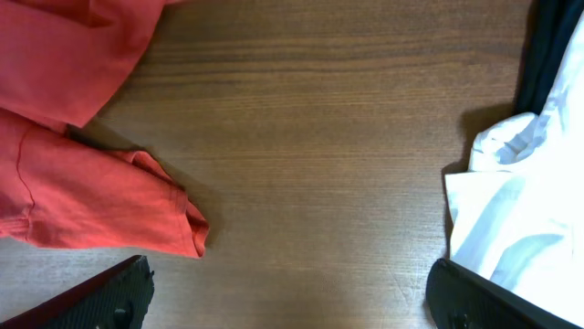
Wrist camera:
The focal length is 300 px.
The surface at (453, 154) sits 24.9 centimetres from the camera.
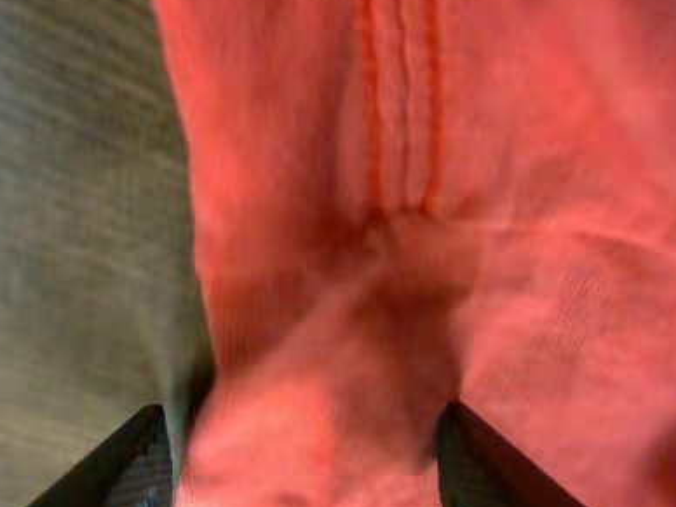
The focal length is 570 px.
The surface at (439, 370) sits 10.1 centimetres from the camera.
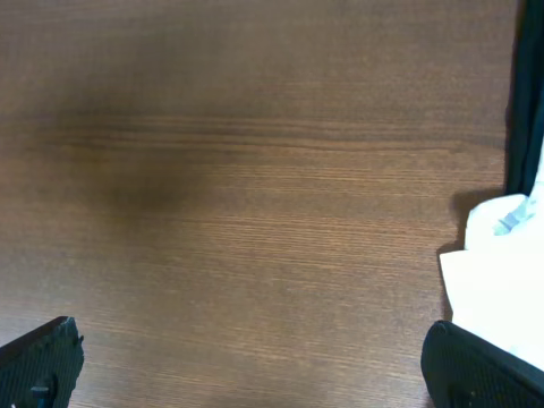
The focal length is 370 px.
The surface at (500, 17) sits 34.9 centimetres from the camera.
